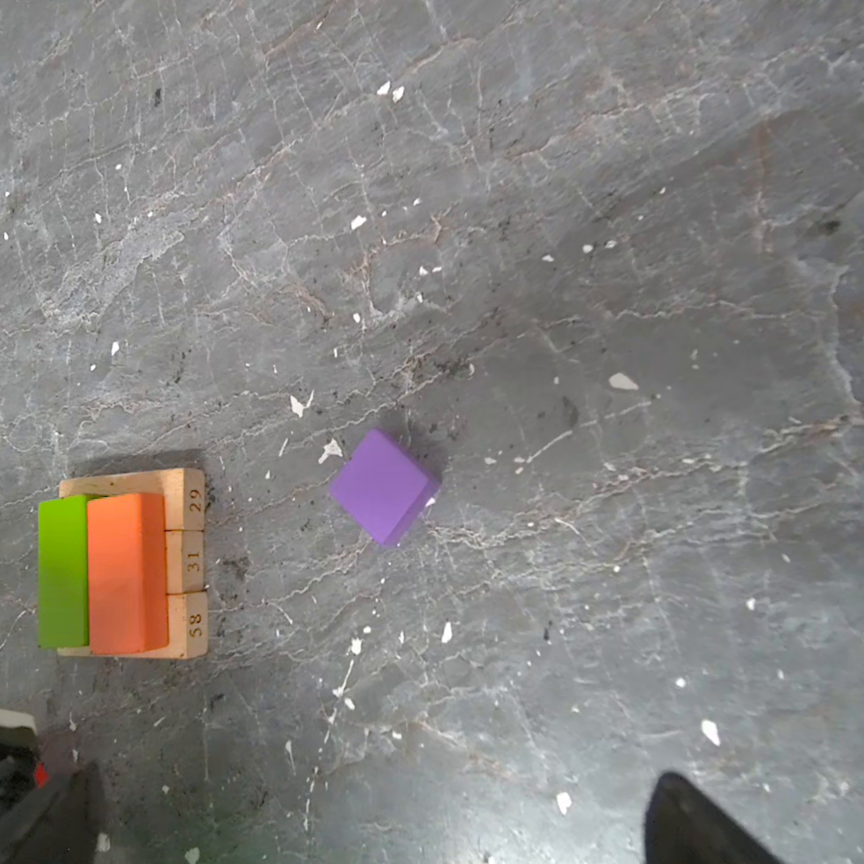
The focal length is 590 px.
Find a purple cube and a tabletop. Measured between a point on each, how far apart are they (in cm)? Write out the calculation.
Purple cube: at (382, 485), depth ≈ 21.2 cm
Tabletop: at (751, 298), depth ≈ 18.6 cm
Difference across the image ≈ 12.9 cm
Depth difference = 21.2 − 18.6 = 2.6 cm
Distance = √(difference across the image² + depth difference²) = √(12.9² + 2.6²) = 13.2 cm
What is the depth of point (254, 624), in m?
0.25
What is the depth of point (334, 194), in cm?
25.2
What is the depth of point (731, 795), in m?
0.17
